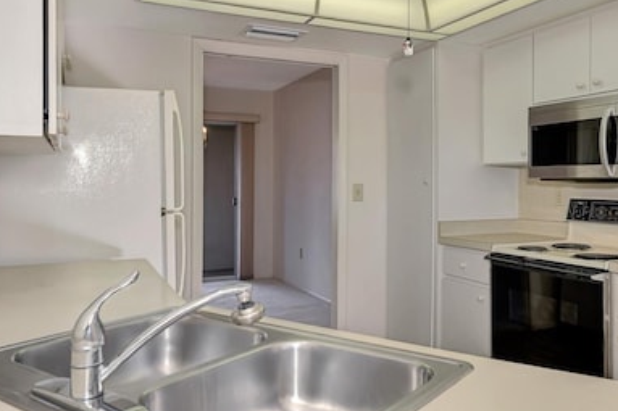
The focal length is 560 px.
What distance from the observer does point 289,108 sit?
604cm

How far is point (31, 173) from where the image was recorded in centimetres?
227

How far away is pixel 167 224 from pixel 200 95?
3.78 feet

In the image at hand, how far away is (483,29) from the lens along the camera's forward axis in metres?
3.04

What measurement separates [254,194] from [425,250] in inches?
135

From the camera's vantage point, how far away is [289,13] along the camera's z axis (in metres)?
2.83

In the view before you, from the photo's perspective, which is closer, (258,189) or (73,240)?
(73,240)

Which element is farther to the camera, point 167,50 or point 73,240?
point 167,50

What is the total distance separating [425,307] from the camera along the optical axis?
3.49m

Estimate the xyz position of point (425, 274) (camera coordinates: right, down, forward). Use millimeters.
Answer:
(730, 430, 3480)

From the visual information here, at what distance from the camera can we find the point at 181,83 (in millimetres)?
3283

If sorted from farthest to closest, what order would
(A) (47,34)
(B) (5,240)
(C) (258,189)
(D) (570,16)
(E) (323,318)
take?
(C) (258,189), (E) (323,318), (D) (570,16), (B) (5,240), (A) (47,34)

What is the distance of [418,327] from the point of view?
11.7ft

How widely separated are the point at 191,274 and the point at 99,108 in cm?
132

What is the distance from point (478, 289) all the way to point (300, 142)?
10.2ft

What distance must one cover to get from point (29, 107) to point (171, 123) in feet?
3.89

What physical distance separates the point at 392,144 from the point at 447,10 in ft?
3.53

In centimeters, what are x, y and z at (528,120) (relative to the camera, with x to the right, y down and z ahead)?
(123, -48, 304)

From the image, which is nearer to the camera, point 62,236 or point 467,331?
point 62,236

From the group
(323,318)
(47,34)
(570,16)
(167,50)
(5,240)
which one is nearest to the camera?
(47,34)

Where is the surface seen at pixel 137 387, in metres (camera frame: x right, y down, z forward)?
(-0.32, 0.34, 1.11)

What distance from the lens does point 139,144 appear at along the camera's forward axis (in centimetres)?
240

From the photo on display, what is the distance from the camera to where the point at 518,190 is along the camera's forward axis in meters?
3.59
